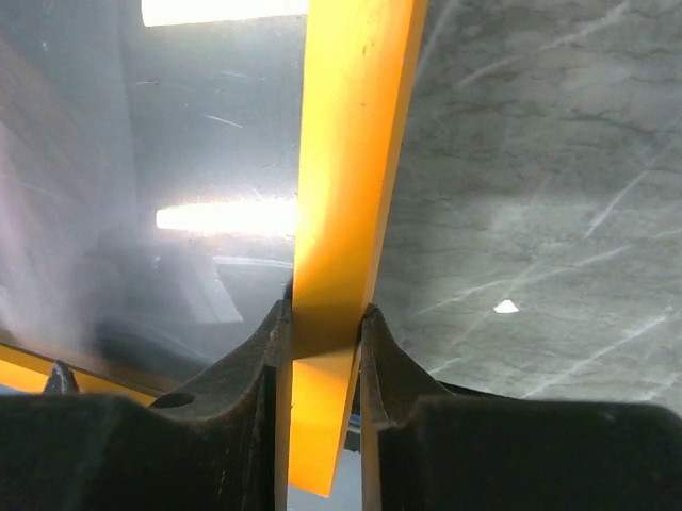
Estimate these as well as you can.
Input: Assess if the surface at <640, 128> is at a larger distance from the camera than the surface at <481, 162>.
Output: No.
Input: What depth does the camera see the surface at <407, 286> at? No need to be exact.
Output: 21 cm.
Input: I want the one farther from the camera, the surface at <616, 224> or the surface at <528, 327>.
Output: The surface at <528, 327>.
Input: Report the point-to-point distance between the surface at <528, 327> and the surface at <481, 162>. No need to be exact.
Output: 9 cm.
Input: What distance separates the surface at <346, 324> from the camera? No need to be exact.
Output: 13 cm.
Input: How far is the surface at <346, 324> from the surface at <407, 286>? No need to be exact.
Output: 8 cm.
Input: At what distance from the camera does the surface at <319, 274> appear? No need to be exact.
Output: 12 cm.
